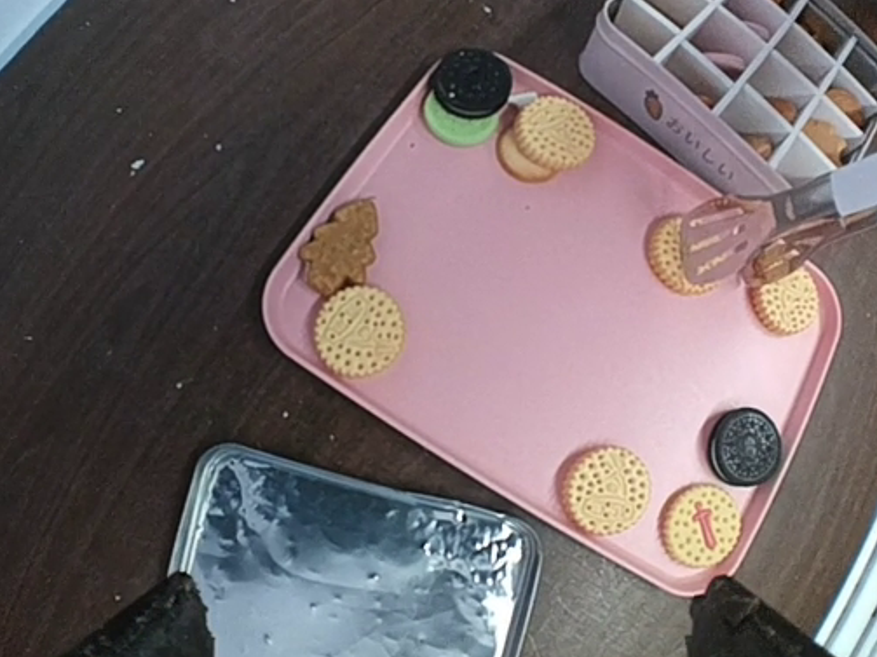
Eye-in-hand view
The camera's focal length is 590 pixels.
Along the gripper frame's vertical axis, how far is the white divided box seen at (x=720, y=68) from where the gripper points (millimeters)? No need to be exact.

Up by 95 millimetres

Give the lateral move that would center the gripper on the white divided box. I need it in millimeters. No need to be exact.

Right by 169 millimetres

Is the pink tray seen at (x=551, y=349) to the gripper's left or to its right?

Right

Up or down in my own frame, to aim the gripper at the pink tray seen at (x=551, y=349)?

Down

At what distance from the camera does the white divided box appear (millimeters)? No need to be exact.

321 millimetres

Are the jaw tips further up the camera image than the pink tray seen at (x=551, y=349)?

No

